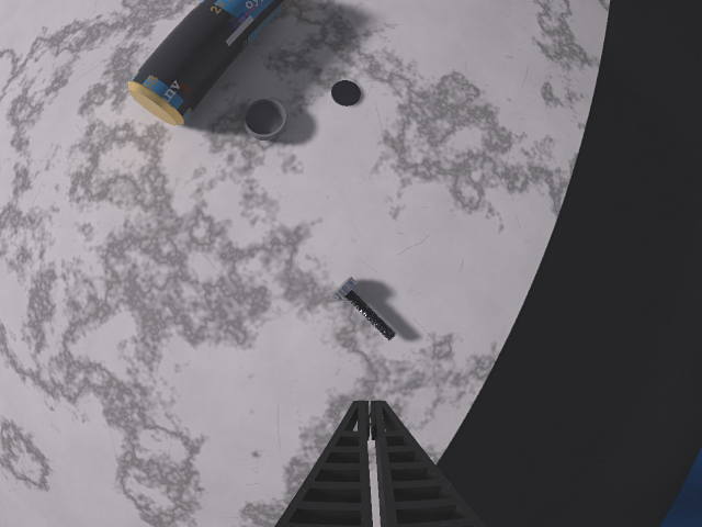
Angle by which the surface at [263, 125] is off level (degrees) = 0
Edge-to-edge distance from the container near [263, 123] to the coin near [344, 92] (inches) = 1.6
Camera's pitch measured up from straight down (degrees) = 8
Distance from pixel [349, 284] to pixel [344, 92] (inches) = 5.8
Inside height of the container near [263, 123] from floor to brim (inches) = 0.4
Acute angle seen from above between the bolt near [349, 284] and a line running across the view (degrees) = 45
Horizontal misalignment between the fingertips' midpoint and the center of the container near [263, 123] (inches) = 7.0
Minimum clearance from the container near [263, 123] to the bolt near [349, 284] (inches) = 4.5
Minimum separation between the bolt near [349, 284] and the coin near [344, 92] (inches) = 5.1
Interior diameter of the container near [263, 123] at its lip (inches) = 1.1
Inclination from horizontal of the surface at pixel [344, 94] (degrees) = 0
